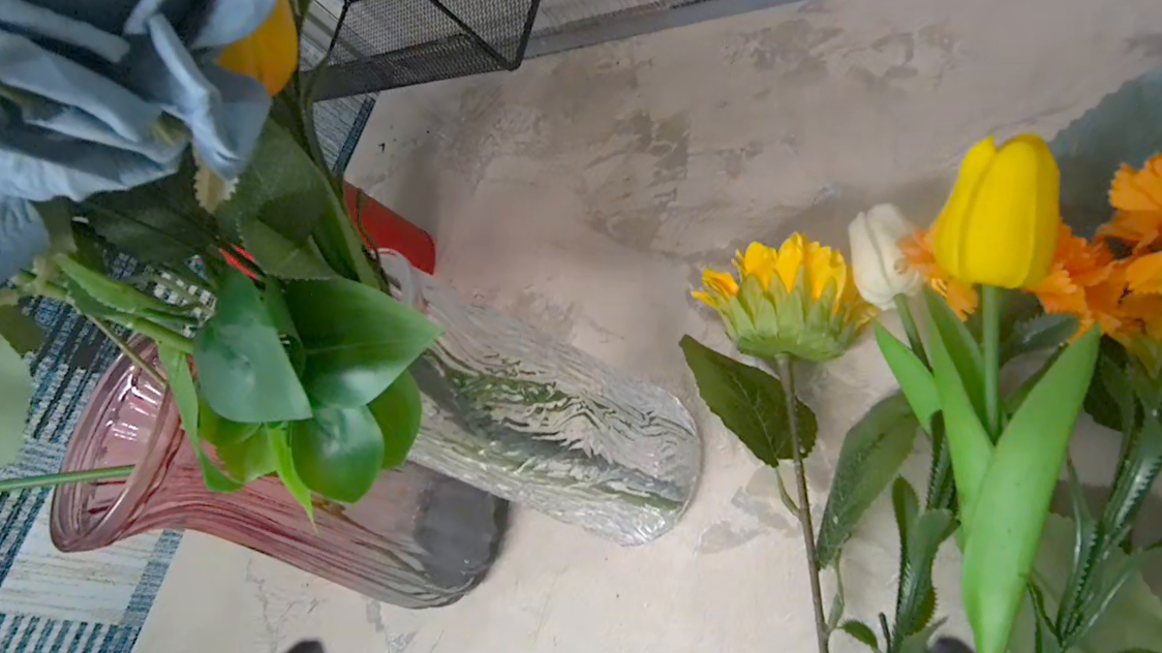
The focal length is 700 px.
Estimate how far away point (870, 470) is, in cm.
29.4
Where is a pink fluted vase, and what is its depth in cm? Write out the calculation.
Pixel: (411, 547)
Edge pixels: (69, 447), (469, 589)
Apparent size = √((469 - 69)² + (589 - 447)²) = 424 px
True size ≈ 22.1 cm
Depth = focal length · true size / apparent size = 700 · 22.1 / 424 = 36.5 cm
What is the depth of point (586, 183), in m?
0.535
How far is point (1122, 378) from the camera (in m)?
0.231
